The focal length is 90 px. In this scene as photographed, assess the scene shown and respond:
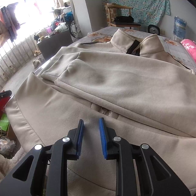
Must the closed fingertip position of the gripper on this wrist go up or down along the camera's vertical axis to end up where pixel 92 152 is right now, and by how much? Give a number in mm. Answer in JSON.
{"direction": "down", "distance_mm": 32}

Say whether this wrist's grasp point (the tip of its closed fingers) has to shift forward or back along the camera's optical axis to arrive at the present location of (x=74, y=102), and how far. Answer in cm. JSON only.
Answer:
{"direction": "forward", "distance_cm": 2.1}

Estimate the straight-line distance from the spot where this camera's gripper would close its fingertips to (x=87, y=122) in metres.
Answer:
0.007

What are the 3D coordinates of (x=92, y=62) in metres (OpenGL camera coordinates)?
(-0.013, 0.087, -0.217)

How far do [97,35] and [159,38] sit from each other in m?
0.384

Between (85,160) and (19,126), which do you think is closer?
(85,160)

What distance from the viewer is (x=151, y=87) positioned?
0.149 meters

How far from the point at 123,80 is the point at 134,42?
0.532ft

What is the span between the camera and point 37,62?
131.9 cm

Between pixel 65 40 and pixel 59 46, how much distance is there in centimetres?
13.4

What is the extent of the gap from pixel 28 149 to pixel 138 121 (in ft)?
0.594

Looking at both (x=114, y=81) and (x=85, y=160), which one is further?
(x=114, y=81)

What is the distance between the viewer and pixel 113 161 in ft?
0.309

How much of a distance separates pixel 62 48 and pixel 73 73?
17.6cm

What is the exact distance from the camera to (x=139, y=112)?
0.378ft

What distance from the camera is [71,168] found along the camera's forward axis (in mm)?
93

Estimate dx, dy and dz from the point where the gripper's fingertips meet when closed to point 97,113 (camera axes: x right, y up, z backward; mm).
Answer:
(7, 17, -6)

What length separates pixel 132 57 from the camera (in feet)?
0.650

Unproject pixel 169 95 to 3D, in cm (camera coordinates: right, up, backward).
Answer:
(12.4, 0.4, -12.5)

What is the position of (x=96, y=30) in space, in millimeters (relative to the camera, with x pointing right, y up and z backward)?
(7, 1301, -1445)

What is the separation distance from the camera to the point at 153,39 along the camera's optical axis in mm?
198

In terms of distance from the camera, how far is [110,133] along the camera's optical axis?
9.2 centimetres

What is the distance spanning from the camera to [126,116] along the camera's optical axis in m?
0.123

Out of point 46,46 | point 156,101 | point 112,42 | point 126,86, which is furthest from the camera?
point 46,46

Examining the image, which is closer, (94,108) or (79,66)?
(94,108)

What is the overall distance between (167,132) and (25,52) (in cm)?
266.9

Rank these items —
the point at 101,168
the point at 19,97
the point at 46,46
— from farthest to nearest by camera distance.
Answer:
the point at 46,46, the point at 19,97, the point at 101,168
